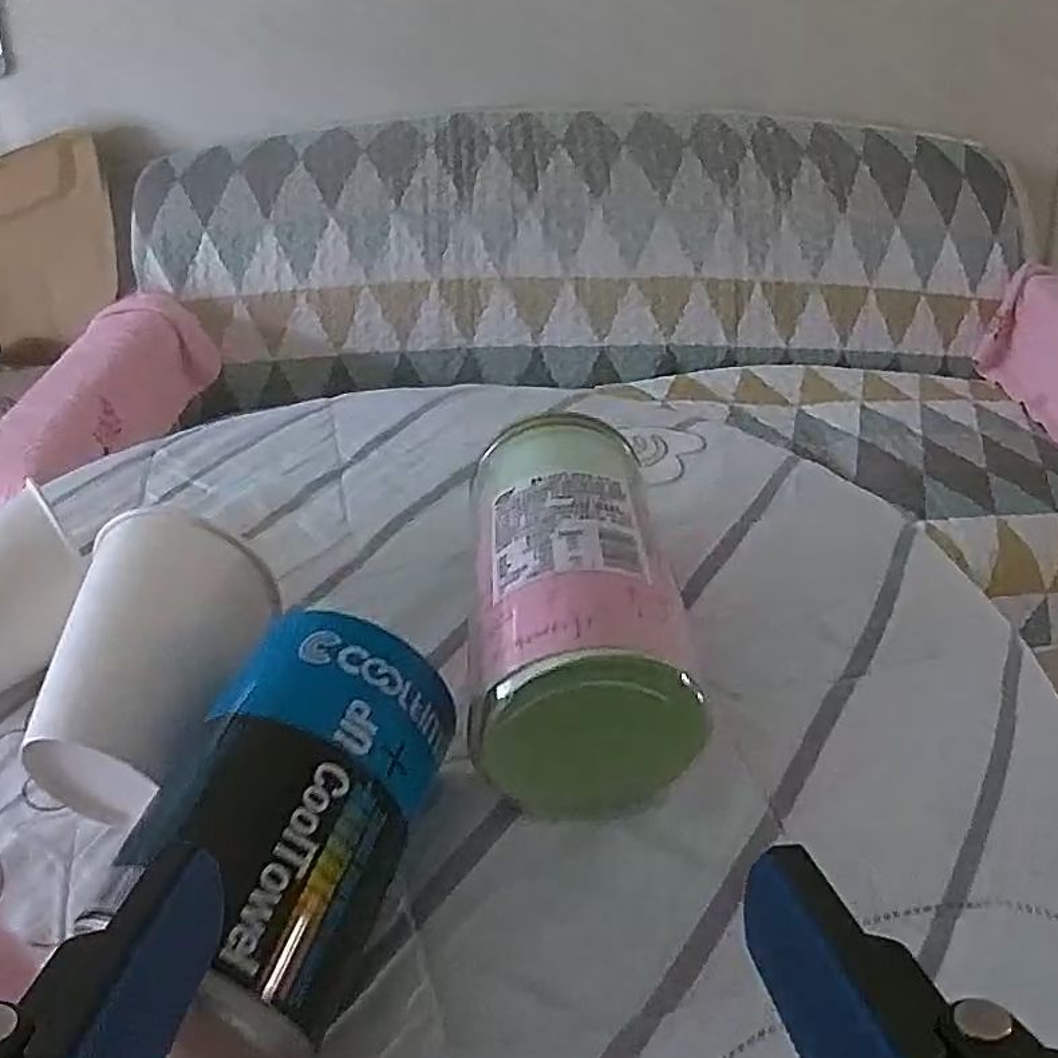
1. Turn this picture through a full turn: is the paper cup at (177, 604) then on the left or right of it?
Left.
2. Drag the paper cup horizontally toward the nearest side edge of the frame. Which of its sides is at the front, left or right?
Left.
